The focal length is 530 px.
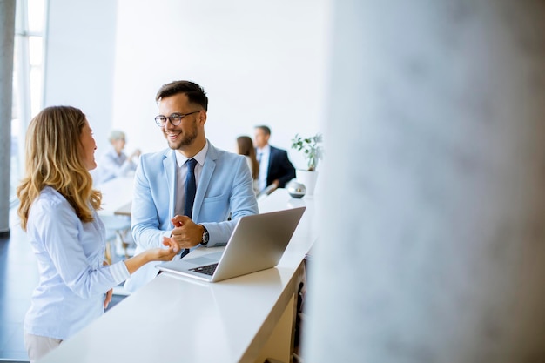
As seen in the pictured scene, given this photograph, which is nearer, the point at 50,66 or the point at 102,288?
the point at 102,288

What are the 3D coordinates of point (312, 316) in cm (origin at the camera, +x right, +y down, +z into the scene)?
(6, 21, 82)

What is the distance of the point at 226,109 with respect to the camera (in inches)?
402

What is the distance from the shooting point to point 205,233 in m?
2.61

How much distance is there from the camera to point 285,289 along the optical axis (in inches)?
82.7

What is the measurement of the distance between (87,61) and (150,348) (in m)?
9.27

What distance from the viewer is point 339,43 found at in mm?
750

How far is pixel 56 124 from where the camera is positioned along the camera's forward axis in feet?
7.09

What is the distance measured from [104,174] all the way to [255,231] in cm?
612

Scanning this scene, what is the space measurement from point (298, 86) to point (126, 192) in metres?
5.04

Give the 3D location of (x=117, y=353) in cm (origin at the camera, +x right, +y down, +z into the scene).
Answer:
(-41, 45, 140)

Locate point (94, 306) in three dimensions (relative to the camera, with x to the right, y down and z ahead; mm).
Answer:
(-739, 520, 2217)

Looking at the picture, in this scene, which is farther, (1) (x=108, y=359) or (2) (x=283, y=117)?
(2) (x=283, y=117)

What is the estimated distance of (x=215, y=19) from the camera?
33.1ft

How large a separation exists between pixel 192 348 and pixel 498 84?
1.10 metres

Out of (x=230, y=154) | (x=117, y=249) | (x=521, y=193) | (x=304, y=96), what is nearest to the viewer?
(x=521, y=193)

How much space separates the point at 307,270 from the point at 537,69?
215cm

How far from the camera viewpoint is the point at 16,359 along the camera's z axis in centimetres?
340

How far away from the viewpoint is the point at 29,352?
211 centimetres

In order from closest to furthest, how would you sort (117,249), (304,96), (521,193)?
(521,193) < (117,249) < (304,96)

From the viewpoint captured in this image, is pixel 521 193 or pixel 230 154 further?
pixel 230 154

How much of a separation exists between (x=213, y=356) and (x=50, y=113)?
1293 millimetres

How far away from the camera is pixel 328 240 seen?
78 centimetres
